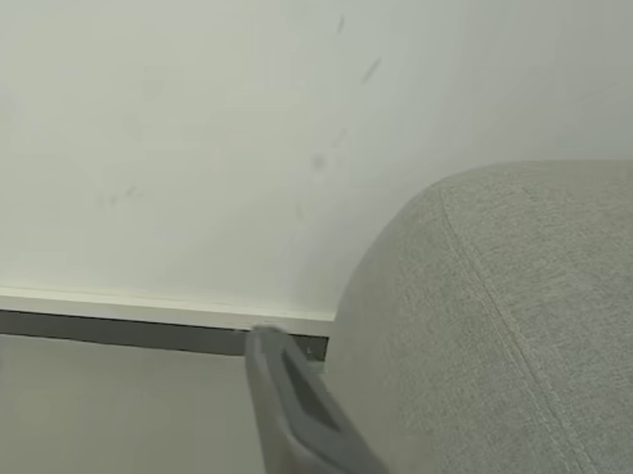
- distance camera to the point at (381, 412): 39.2 centimeters
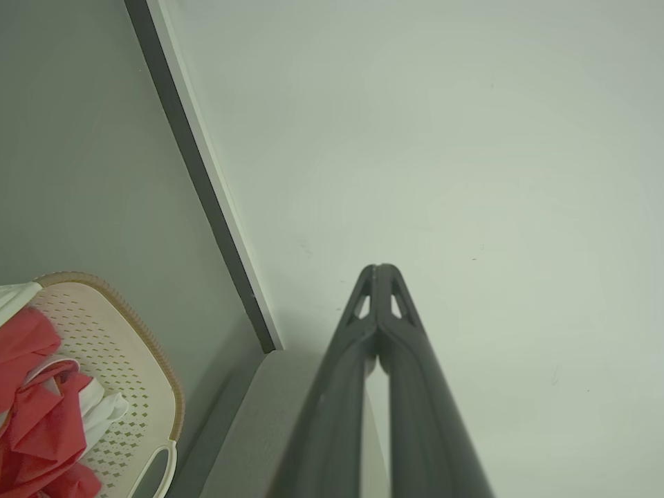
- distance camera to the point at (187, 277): 72.3 centimeters
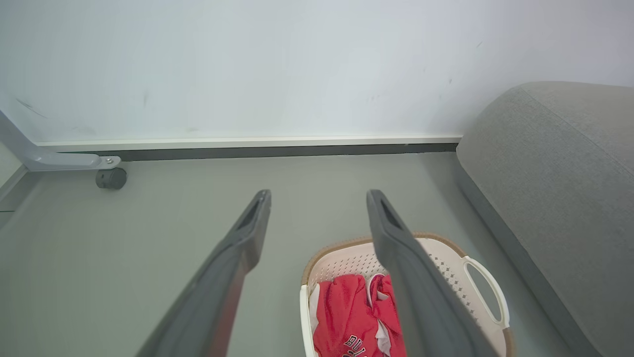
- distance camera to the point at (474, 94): 66.5 centimeters
